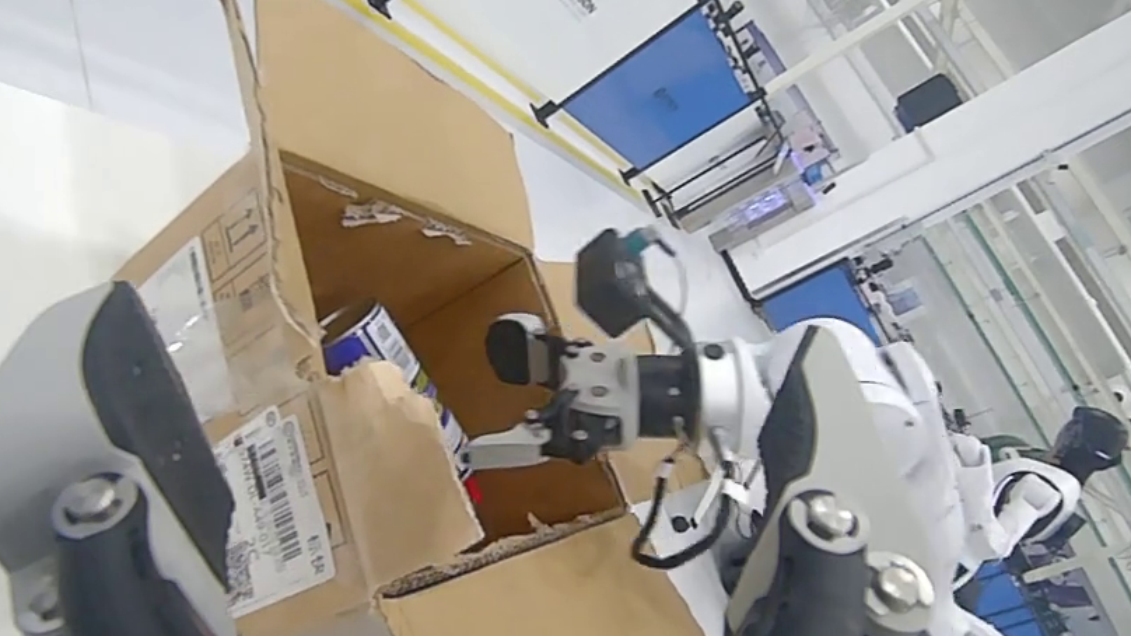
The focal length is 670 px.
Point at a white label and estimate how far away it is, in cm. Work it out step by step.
Pixel: (276, 551)
Opposite edges: (250, 420), (284, 598)
Apparent size = √((284 - 250)² + (598 - 420)²) = 181 px
Actual size ≈ 8.2 cm
Depth = focal length × actual size / apparent size = 670 × 8.2 / 181 = 30.4 cm
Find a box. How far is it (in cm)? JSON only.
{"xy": [377, 181], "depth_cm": 42.5}
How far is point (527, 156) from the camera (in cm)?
348.9
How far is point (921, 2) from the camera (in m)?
6.33
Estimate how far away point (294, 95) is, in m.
0.38
